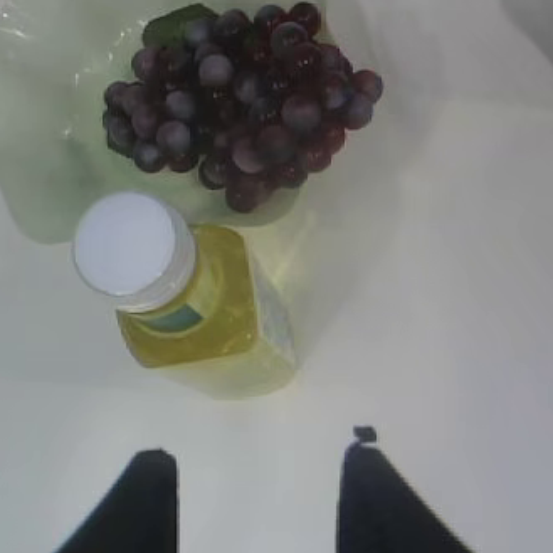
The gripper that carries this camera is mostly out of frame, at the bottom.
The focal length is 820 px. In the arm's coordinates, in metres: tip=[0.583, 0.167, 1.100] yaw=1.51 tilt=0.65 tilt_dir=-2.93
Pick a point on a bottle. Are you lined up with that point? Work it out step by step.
Bottle: pixel (200, 316)
Where the gripper would land if lowered straight down: (375, 515)
Offset right in the picture ≈ -0.060 m
Offset up in the picture ≈ 0.077 m
Picture right, in the arm's axes = (cos(yaw), sin(yaw)) = (cos(1.51), sin(1.51)) = (0.061, 0.998)
Picture up, in the arm's axes = (-sin(yaw), cos(yaw)) = (-0.998, 0.061)
Move = offset right × picture right + offset up × picture up = -0.060 × (0.061, 0.998) + 0.077 × (-0.998, 0.061) = (-0.081, -0.055) m
Goal = tip + move = (0.583, 0.167) + (-0.081, -0.055) = (0.502, 0.112) m
Distance to move = √((-0.081)² + (-0.055)²) = 0.098 m
Lined up (within 0.02 m)? 0.098 ≥ 0.02, so no
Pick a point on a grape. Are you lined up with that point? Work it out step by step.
Grape: pixel (286, 34)
Where the gripper would land if lowered straight down: (375, 515)
Offset right in the picture ≈ -0.033 m
Offset up in the picture ≈ 0.233 m
Picture right, in the arm's axes = (cos(yaw), sin(yaw)) = (cos(1.51), sin(1.51)) = (0.061, 0.998)
Picture up, in the arm's axes = (-sin(yaw), cos(yaw)) = (-0.998, 0.061)
Move = offset right × picture right + offset up × picture up = -0.033 × (0.061, 0.998) + 0.233 × (-0.998, 0.061) = (-0.235, -0.019) m
Goal = tip + move = (0.583, 0.167) + (-0.235, -0.019) = (0.348, 0.148) m
Distance to move = √((-0.235)² + (-0.019)²) = 0.236 m
Lined up (within 0.02 m)? 0.236 ≥ 0.02, so no
